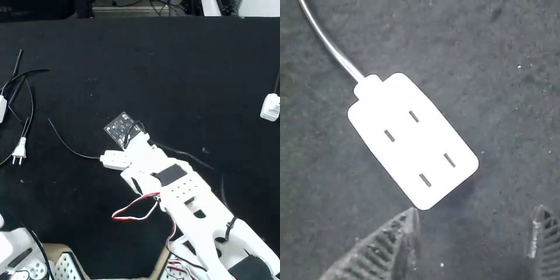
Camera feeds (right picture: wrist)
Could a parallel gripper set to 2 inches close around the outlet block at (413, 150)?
yes
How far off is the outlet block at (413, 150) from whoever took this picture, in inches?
5.1 inches
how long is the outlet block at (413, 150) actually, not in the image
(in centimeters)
5.6 centimeters
